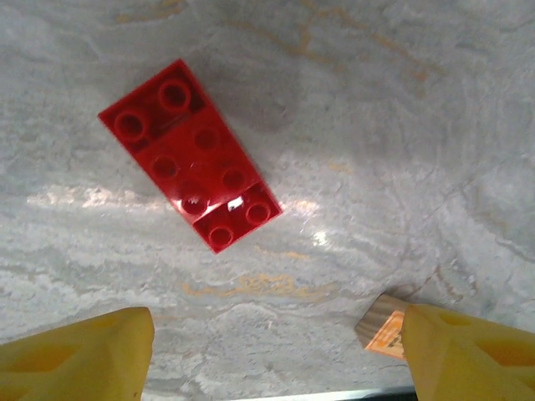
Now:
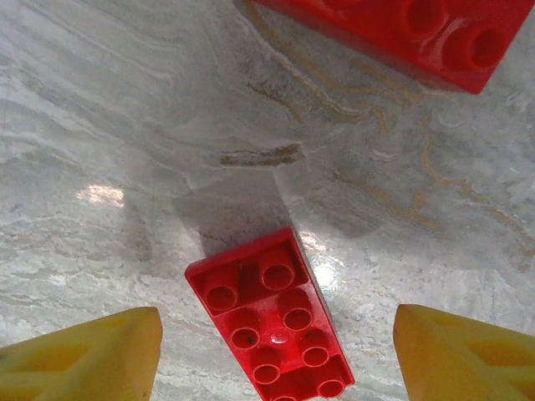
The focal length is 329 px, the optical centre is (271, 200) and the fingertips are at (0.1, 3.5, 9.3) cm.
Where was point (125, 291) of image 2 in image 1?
[64, 170]
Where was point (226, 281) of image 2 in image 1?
[132, 111]
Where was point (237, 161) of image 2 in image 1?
[130, 18]
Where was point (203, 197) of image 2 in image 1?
[109, 59]
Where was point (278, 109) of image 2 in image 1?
out of view
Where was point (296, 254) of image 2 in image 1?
[189, 79]
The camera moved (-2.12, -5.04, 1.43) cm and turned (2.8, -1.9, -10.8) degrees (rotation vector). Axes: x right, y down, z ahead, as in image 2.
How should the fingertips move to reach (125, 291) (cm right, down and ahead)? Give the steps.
Match in image 1: (64, 170)
Lens distortion: small
Without the rotation = (64, 170) rotated by (-2.8, 1.9, 10.8) degrees = (88, 150)
Disparity in y = 150 − 291 = -141 px
Pixels from centre = 150 − 200 = -50 px
Depth = (focal length × move down − pixels from centre × move ahead) ÷ disparity = (329 × (-5.04) − (-50) × 1.43) ÷ (-141) = (-1658.16 − (-71.5)) ÷ (-141) = -1586.66 ÷ (-141) = 11.3 cm
Right of the camera = (x − centre x) × depth ÷ focal length = (125 − 271) × 11.3 ÷ 329 = -5.0 cm
Down from the camera = (y − centre y) × depth ÷ focal length = (291 − 200) × 11.3 ÷ 329 = 3.1 cm
Offset = (right, down, depth) − fingertips = (-5.0, 3.1, 11.3) − (0.1, 3.5, 9.3) = (-5.1, -0.4, 2.0) cm
Would the fingertips close on that exact spot? no
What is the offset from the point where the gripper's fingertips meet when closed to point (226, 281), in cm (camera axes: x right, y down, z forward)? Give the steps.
Match in image 1: (132, 111)
Lens distortion: small
Without the rotation = (132, 111) rotated by (-2.8, 1.9, 10.8) degrees = (163, 106)
Disparity in y = 106 − 281 = -175 px
Pixels from centre = 106 − 200 = -94 px
Depth = (focal length × move down − pixels from centre × move ahead) ÷ disparity = (329 × (-5.04) − (-94) × 1.43) ÷ (-175) = (-1658.16 − (-134.42)) ÷ (-175) = -1523.74 ÷ (-175) = 8.7 cm
Right of the camera = (x − centre x) × depth ÷ focal length = (226 − 271) × 8.7 ÷ 329 = -1.2 cm
Down from the camera = (y − centre y) × depth ÷ focal length = (281 − 200) × 8.7 ÷ 329 = 2.1 cm
Offset = (right, down, depth) − fingertips = (-1.2, 2.1, 8.7) − (0.1, 3.5, 9.3) = (-1.3, -1.4, -0.6) cm
Would the fingertips close on that exact spot? maybe
